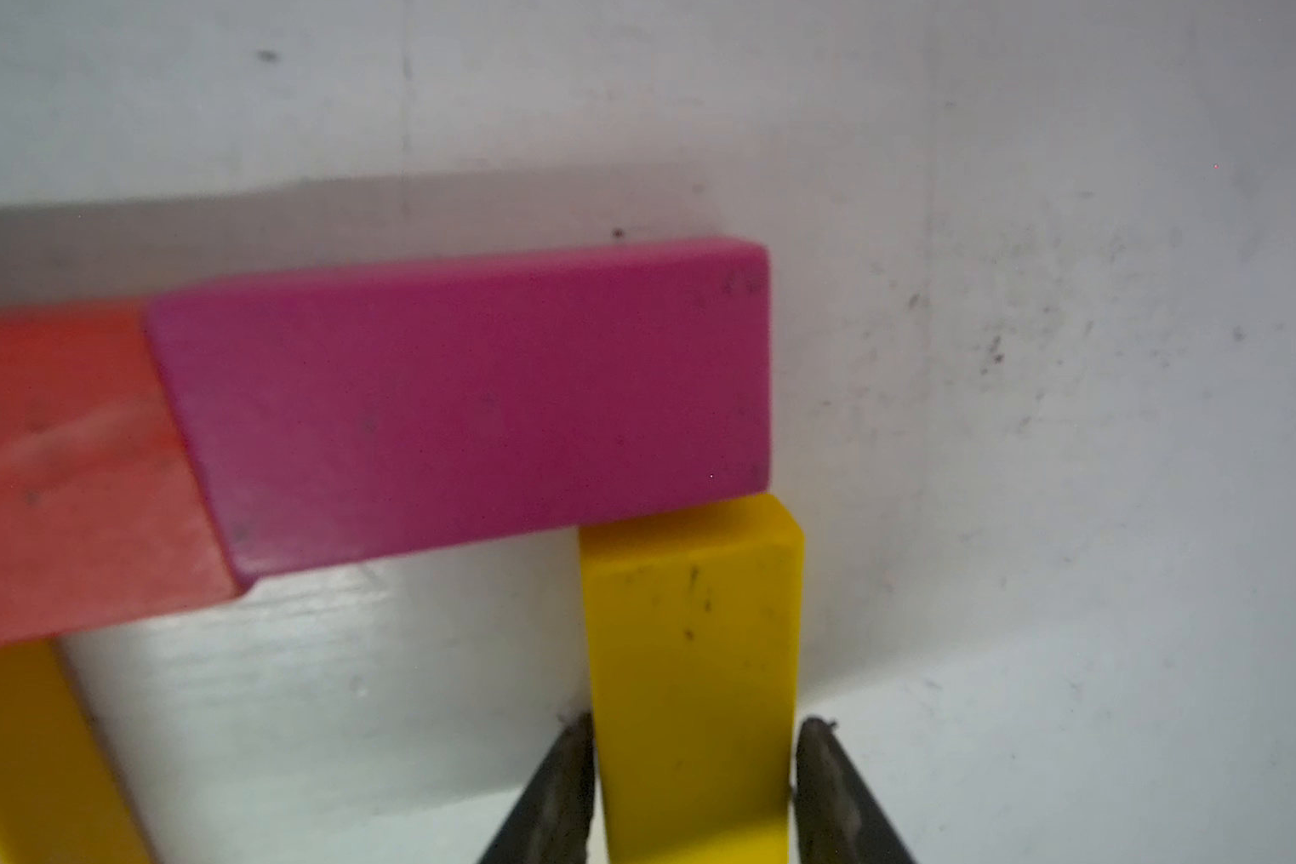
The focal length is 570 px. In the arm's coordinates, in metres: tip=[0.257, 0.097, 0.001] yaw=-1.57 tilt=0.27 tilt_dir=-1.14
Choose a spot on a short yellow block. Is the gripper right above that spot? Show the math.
Short yellow block: pixel (692, 606)
Spot straight below the gripper: (677, 753)
Error right in the picture ≈ -0.003 m
Error up in the picture ≈ 0.039 m
Picture right, in the arm's axes = (cos(yaw), sin(yaw)) = (cos(-1.57), sin(-1.57)) = (0.001, -1.000)
Picture up, in the arm's axes = (-sin(yaw), cos(yaw)) = (1.000, 0.001)
Move = error right · picture right + error up · picture up = -0.003 · (0.001, -1.000) + 0.039 · (1.000, 0.001) = (0.039, 0.003) m
Goal = tip + move = (0.257, 0.097) + (0.039, 0.003) = (0.296, 0.100) m
Distance to move = √(0.039² + 0.003²) = 0.039 m
Lined up (within 0.02 m)? 0.039 ≥ 0.02, so no
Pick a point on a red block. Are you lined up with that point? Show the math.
Red block: pixel (12, 473)
Spot straight below the gripper: (677, 753)
Error right in the picture ≈ -0.058 m
Error up in the picture ≈ 0.061 m
Picture right, in the arm's axes = (cos(yaw), sin(yaw)) = (cos(-1.57), sin(-1.57)) = (0.001, -1.000)
Picture up, in the arm's axes = (-sin(yaw), cos(yaw)) = (1.000, 0.001)
Move = error right · picture right + error up · picture up = -0.058 · (0.001, -1.000) + 0.061 · (1.000, 0.001) = (0.061, 0.058) m
Goal = tip + move = (0.257, 0.097) + (0.061, 0.058) = (0.318, 0.155) m
Distance to move = √(0.061² + 0.058²) = 0.084 m
Lined up (within 0.02 m)? 0.084 ≥ 0.02, so no
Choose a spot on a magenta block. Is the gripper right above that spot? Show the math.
Magenta block: pixel (471, 392)
Spot straight below the gripper: (677, 753)
Error right in the picture ≈ -0.024 m
Error up in the picture ≈ 0.065 m
Picture right, in the arm's axes = (cos(yaw), sin(yaw)) = (cos(-1.57), sin(-1.57)) = (0.001, -1.000)
Picture up, in the arm's axes = (-sin(yaw), cos(yaw)) = (1.000, 0.001)
Move = error right · picture right + error up · picture up = -0.024 · (0.001, -1.000) + 0.065 · (1.000, 0.001) = (0.065, 0.024) m
Goal = tip + move = (0.257, 0.097) + (0.065, 0.024) = (0.322, 0.121) m
Distance to move = √(0.065² + 0.024²) = 0.069 m
Lined up (within 0.02 m)? 0.069 ≥ 0.02, so no
